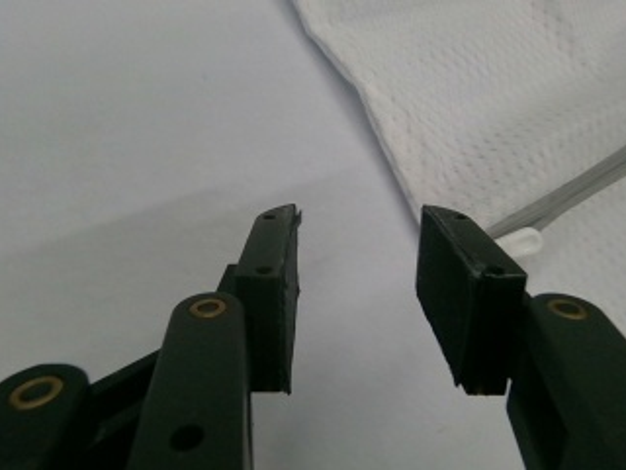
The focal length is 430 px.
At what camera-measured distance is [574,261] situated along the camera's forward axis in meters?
0.18

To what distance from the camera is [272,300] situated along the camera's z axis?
0.08m

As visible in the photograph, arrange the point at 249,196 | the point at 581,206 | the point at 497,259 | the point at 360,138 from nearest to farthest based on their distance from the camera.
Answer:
the point at 497,259
the point at 249,196
the point at 360,138
the point at 581,206

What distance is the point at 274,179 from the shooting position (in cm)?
15.3

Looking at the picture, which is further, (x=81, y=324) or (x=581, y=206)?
(x=581, y=206)

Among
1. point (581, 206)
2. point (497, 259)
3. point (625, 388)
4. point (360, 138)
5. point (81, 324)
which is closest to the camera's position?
point (625, 388)

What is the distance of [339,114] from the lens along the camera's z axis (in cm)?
17.0

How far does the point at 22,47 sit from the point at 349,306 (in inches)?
5.57

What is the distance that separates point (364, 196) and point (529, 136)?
9.2cm

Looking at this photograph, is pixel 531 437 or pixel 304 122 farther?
pixel 304 122

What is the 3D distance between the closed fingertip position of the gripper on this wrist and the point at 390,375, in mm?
59

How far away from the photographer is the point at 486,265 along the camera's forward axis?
0.08 m

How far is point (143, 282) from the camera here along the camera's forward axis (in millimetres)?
133

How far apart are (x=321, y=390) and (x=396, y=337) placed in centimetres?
3.2

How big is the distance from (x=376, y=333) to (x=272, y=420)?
4.5 centimetres

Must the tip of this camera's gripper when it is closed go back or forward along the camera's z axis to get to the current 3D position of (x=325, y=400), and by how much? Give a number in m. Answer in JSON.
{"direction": "forward", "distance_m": 0.026}

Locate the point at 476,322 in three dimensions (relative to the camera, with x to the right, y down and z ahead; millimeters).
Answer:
(30, 16, 77)

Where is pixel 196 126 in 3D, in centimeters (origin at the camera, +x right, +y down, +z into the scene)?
(-4.1, -3.9, 15.2)

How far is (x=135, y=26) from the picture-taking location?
0.16 m

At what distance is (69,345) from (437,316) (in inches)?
4.05

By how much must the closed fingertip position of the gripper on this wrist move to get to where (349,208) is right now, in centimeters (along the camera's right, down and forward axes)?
(0.2, -1.2, 4.7)

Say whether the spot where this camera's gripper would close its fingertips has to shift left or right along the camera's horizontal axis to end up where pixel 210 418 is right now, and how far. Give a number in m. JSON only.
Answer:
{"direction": "left", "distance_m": 0.024}

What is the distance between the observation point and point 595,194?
200 millimetres

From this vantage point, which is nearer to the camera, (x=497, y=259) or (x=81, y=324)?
(x=497, y=259)

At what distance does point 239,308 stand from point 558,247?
0.16m

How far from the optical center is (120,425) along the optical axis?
2.53 inches

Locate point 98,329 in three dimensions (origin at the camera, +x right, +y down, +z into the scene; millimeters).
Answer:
(-63, 28, 126)
